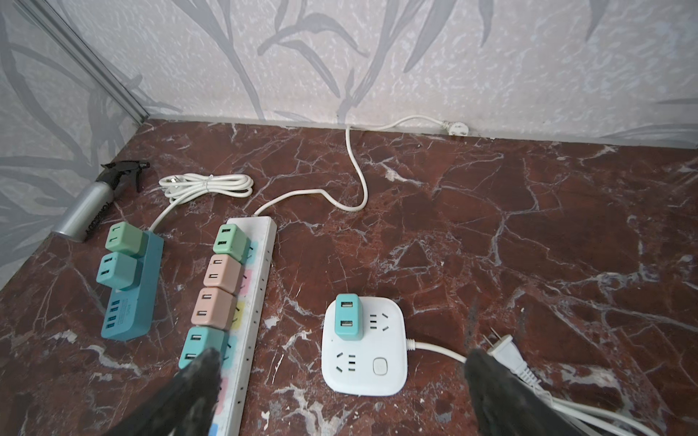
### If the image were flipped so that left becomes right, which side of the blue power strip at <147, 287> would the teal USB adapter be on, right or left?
Left

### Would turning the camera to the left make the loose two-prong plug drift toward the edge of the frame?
Yes

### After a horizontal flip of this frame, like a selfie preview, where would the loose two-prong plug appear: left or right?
Left

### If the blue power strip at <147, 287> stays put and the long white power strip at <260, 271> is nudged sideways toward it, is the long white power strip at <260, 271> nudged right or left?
Left

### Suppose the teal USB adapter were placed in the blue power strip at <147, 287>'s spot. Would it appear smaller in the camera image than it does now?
Yes

